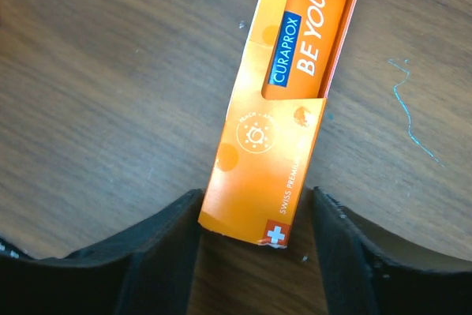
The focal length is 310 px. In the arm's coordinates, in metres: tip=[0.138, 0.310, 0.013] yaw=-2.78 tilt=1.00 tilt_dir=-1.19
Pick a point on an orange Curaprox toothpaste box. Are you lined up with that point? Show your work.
Orange Curaprox toothpaste box: at (305, 4)
Spot straight below the gripper: (255, 196)
Offset right in the picture ~ 0.022 m
Offset up in the picture ~ 0.078 m
Picture right, in the arm's axes = (cos(yaw), sin(yaw)) = (cos(-2.78), sin(-2.78)) = (-0.935, -0.354)
Picture up, in the arm's axes = (-sin(yaw), cos(yaw)) = (0.354, -0.935)
Move = offset right * picture right + offset up * picture up = 0.022 * (-0.935, -0.354) + 0.078 * (0.354, -0.935) = (0.007, -0.081) m
New position = tip + move = (0.138, 0.310) + (0.007, -0.081) = (0.145, 0.229) m
Length of the move = sqrt(0.007**2 + (-0.081)**2) = 0.081 m
Lined up (within 0.02 m)? 0.081 >= 0.02, so no
